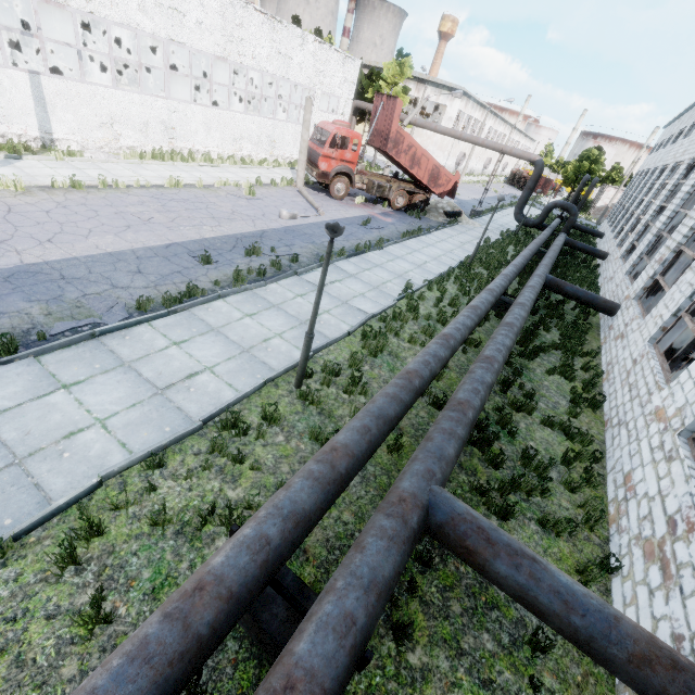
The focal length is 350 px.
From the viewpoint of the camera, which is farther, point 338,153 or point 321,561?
point 338,153

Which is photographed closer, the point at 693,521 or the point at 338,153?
the point at 693,521

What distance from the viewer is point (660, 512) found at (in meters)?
5.25

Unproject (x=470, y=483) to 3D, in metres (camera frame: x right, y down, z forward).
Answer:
(2.22, 2.45, 6.25)

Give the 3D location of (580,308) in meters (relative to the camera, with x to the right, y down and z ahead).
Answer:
(10.78, -1.78, 16.08)

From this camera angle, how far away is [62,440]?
5.01m

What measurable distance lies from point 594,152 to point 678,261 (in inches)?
2121

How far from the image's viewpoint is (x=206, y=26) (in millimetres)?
18109

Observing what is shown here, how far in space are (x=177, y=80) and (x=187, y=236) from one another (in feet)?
66.8

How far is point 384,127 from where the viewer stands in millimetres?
20500

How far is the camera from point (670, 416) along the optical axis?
6.41 meters

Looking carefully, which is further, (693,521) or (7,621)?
(693,521)

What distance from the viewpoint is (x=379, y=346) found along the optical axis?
8.93 m

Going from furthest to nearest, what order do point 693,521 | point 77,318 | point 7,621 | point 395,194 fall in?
point 395,194 → point 77,318 → point 693,521 → point 7,621

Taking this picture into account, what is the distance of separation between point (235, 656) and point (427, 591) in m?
2.44

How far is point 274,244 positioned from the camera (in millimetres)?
12289

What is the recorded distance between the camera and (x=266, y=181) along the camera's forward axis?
20188mm

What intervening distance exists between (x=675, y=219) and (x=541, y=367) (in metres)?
11.3

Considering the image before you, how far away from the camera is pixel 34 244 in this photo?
8.92 metres

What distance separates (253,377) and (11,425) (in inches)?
142

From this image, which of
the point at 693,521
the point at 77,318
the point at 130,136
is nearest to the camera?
the point at 693,521

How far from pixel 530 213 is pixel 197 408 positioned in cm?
4537

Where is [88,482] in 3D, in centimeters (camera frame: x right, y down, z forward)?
(-335, 175, 450)
